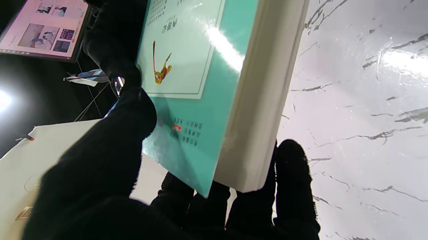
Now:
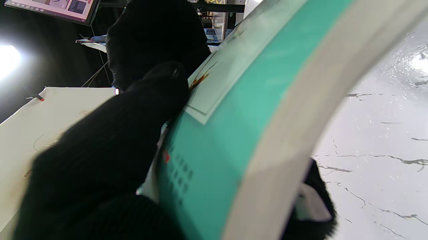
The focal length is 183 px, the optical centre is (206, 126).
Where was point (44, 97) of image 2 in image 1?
[34, 136]
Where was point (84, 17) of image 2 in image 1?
[69, 55]
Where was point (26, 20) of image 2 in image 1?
[13, 64]
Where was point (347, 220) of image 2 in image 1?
[338, 207]
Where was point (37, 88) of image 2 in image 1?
[27, 129]
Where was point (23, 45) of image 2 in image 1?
[11, 89]
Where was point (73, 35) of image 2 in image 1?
[61, 74]
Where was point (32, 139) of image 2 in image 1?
[23, 180]
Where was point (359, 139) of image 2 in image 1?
[331, 126]
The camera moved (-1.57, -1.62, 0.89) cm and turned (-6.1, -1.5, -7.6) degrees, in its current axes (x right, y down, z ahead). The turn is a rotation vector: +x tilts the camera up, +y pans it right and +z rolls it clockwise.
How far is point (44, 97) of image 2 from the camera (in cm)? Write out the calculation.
Same point in image 1: (34, 136)
Lens distortion: small
Corrected for the turn = (34, 136) rotated by (6.1, 1.5, 7.6) degrees = (43, 94)
Disparity in y = 94 - 97 = -3 px, too small to triangulate
Estimated depth ≈ 106.0 cm
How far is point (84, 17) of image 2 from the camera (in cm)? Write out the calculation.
Same point in image 1: (69, 55)
Lens distortion: small
Corrected for the turn = (69, 55) rotated by (6.1, 1.5, 7.6) degrees = (81, 15)
Disparity in x = 81 - 84 = -3 px, too small to triangulate
Estimated depth ≈ 72.9 cm
